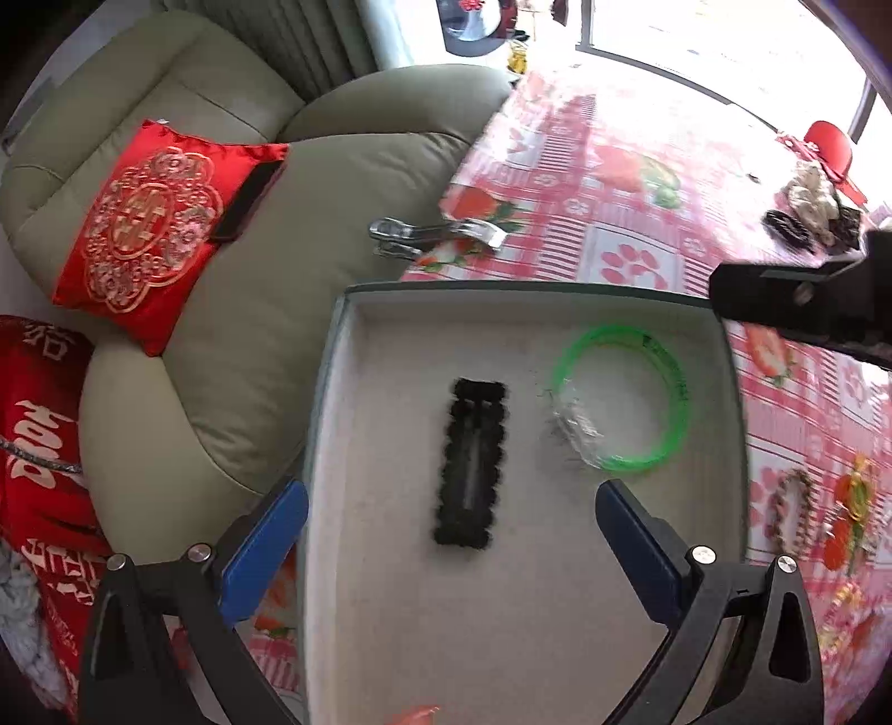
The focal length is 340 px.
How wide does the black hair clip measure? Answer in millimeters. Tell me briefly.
For the black hair clip, the width is 26 mm.
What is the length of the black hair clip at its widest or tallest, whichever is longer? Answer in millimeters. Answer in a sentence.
The longest visible dimension of the black hair clip is 81 mm.
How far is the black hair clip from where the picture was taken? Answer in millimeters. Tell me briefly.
The depth at the black hair clip is 166 mm.
